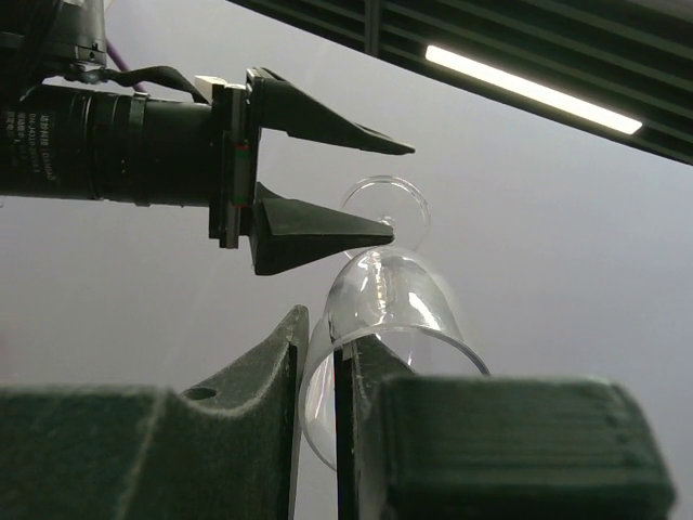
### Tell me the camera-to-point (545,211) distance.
Around 68.8 cm.

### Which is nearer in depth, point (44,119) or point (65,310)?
Should be point (44,119).

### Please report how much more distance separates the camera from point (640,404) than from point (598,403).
About 59.6 cm further away.

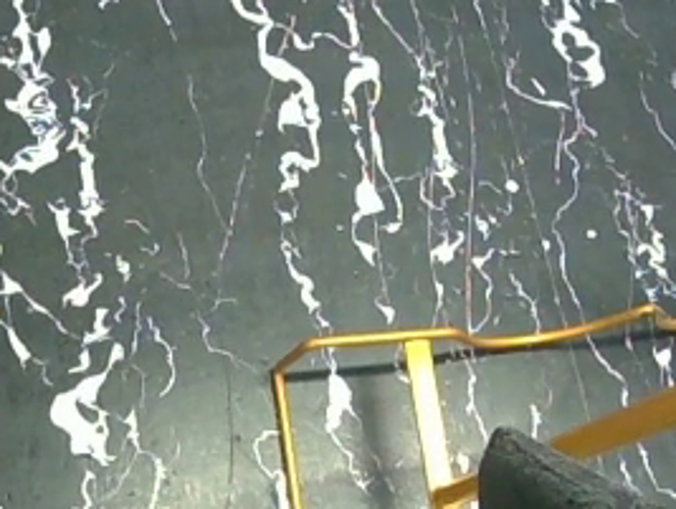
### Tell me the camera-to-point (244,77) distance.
Around 54.0 cm.

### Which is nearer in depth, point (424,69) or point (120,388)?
Should be point (120,388).

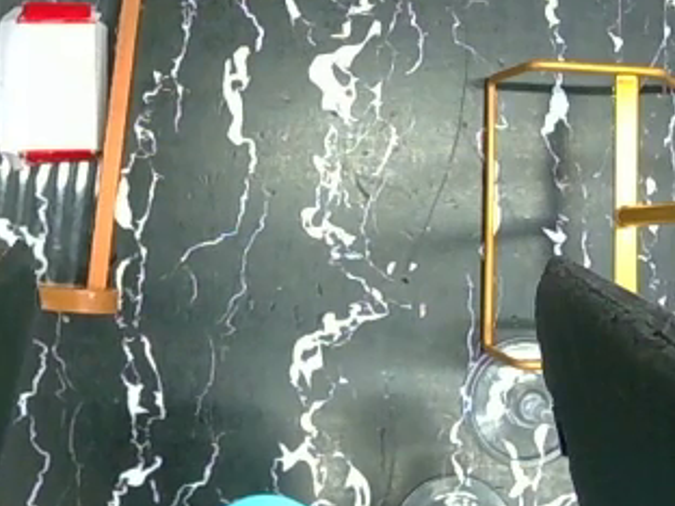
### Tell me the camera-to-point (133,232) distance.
Around 44.0 cm.

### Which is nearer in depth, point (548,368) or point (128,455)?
Should be point (548,368).

